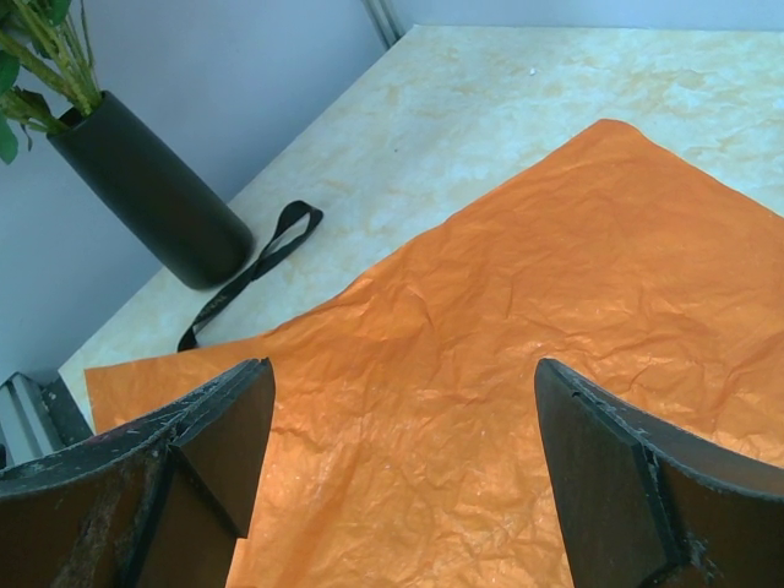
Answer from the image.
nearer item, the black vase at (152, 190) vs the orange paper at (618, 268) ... the orange paper
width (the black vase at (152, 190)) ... 3 inches
